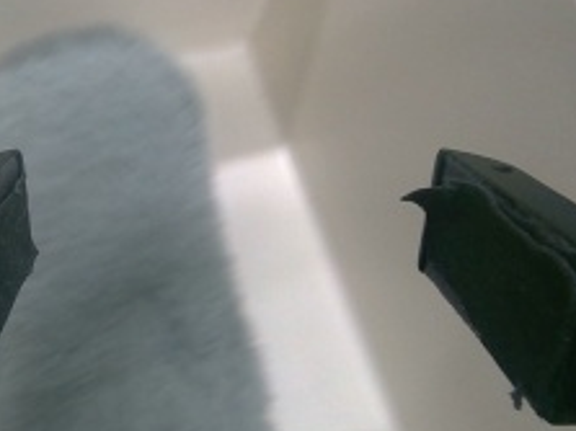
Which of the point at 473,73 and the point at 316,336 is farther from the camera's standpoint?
the point at 316,336

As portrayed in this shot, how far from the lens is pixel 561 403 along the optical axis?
82mm

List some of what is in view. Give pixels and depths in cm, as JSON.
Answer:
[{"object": "bin wall", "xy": [419, 81], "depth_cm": 20.4}, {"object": "sock", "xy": [96, 274], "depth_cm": 21.9}]

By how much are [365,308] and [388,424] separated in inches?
1.87

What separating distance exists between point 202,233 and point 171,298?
32 millimetres

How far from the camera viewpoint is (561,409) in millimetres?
83

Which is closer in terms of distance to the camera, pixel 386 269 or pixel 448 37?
pixel 448 37

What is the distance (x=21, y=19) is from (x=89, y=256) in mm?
104

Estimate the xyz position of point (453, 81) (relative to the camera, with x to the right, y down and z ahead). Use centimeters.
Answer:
(5.3, -4.4, 19.3)

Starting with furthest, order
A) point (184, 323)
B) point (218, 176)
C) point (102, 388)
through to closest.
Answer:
point (218, 176) > point (184, 323) > point (102, 388)

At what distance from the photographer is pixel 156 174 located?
24.4cm

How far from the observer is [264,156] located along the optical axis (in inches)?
10.48

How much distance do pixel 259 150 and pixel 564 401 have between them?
0.20 meters

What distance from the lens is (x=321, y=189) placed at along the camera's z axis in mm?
256

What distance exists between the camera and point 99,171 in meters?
0.23

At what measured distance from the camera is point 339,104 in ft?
0.78

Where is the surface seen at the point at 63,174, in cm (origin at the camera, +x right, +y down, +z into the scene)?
(-9.6, -1.8, 22.7)

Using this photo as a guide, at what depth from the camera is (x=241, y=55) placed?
28.0 cm
